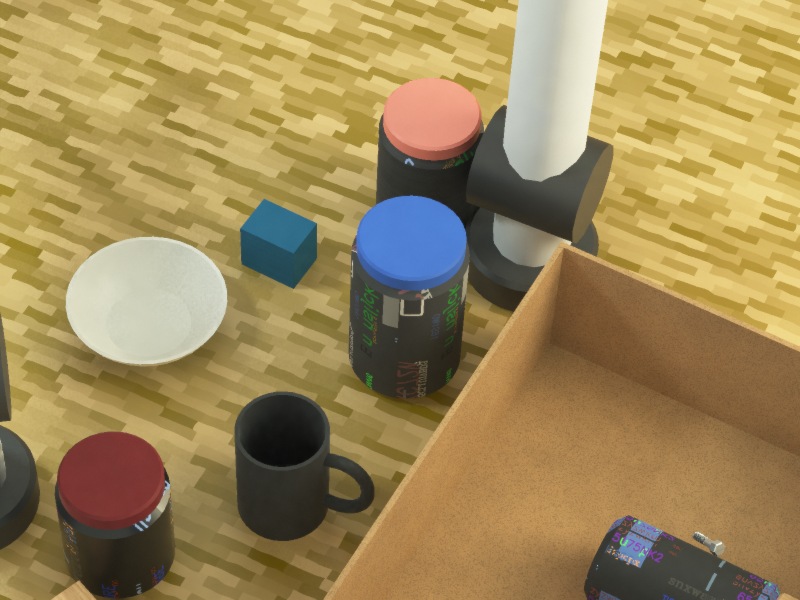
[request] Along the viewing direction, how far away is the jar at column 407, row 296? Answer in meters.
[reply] approx. 1.60 m
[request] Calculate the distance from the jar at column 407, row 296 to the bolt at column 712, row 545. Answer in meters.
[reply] approx. 0.28 m
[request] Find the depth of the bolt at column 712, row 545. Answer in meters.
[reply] approx. 1.56 m
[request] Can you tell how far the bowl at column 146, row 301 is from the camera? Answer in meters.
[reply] approx. 1.74 m
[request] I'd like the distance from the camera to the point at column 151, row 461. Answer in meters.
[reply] approx. 1.53 m
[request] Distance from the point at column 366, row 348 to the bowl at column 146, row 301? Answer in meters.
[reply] approx. 0.19 m
